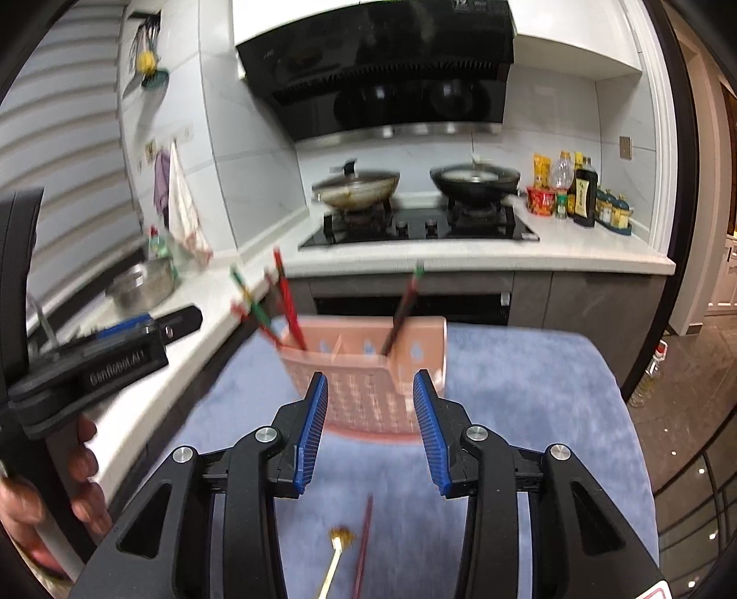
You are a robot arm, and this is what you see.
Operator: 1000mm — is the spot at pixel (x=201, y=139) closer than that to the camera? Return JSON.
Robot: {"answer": true}
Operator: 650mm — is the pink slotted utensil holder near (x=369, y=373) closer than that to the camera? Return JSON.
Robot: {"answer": true}
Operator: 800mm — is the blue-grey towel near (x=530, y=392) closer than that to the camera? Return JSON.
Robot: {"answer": true}
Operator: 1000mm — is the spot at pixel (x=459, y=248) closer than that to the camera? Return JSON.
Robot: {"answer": true}
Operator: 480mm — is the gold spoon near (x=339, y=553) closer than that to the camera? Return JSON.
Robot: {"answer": true}
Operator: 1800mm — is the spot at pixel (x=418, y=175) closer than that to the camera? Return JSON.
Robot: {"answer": true}
